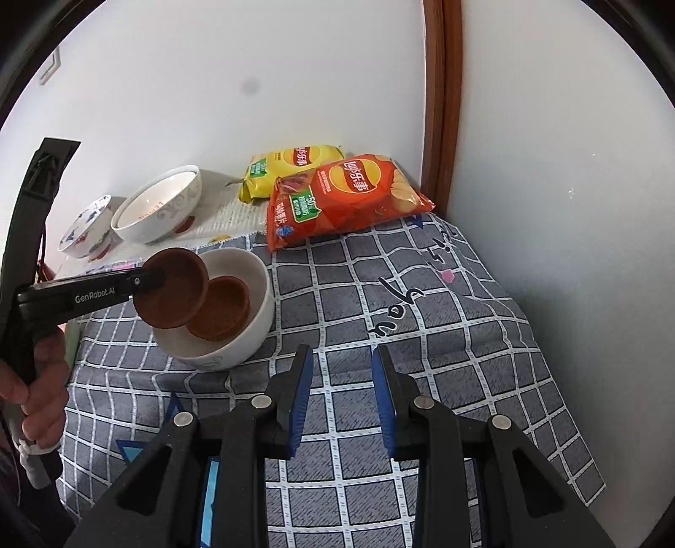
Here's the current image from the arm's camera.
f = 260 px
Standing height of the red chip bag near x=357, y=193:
2.6 inches
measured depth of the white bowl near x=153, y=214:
12.0 inches
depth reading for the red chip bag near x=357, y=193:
11.5 inches
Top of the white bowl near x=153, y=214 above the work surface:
2.7 inches
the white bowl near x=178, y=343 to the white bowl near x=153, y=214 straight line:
9.2 inches
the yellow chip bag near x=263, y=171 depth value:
14.3 inches
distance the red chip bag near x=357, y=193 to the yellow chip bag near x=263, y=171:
6.8 inches
